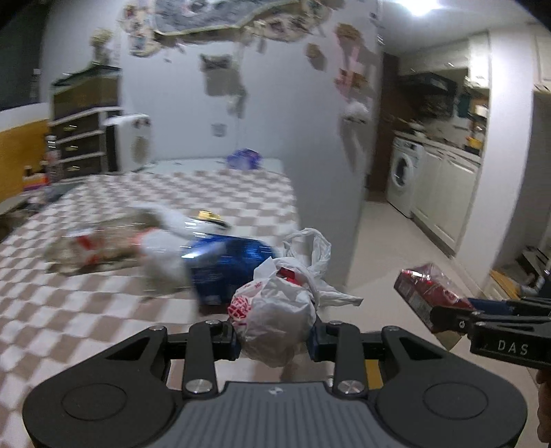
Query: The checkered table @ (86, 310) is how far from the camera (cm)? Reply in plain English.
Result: The photo places the checkered table @ (86, 310) at a depth of 26.2 cm.
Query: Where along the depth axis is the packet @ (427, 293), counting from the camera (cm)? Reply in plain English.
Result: The photo places the packet @ (427, 293) at a depth of 18.5 cm.
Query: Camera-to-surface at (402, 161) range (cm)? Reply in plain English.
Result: Seen from the camera, the surface at (402, 161) lies at a depth of 258.4 cm.
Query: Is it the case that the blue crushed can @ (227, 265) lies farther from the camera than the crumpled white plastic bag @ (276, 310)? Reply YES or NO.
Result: YES
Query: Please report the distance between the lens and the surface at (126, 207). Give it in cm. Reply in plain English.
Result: From where the picture was taken, the surface at (126, 207) is about 56.3 cm away.
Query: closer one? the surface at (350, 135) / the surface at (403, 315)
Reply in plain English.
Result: Checking the surface at (350, 135) against the surface at (403, 315), the one with less depth is the surface at (350, 135).
